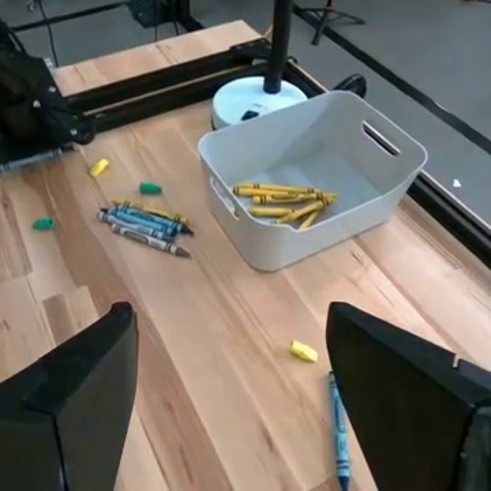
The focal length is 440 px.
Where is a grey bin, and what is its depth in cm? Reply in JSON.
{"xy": [328, 145], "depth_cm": 52.4}
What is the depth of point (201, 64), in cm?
64.9
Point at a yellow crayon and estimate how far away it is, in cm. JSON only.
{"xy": [127, 203], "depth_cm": 49.5}
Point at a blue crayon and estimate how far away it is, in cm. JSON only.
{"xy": [340, 457], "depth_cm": 33.0}
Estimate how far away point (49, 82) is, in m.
0.545
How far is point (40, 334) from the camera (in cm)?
40.2
